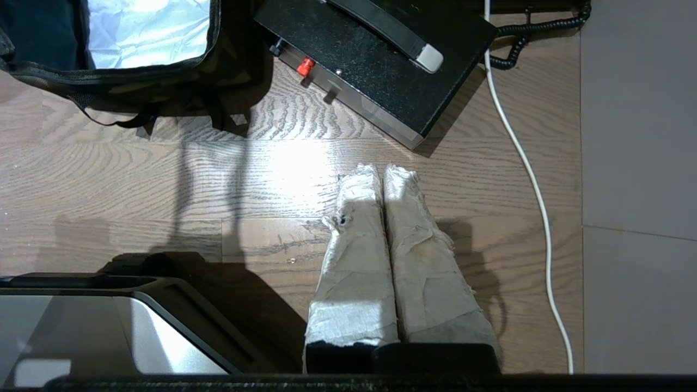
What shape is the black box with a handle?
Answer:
Rectangular
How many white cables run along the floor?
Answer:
There is one white cable on the floor.
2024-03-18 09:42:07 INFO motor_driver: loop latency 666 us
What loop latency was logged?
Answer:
666 us
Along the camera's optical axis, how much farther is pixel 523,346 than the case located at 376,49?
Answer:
Pixel 523,346 is farther by 6.0 inches.
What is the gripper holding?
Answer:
Nothing
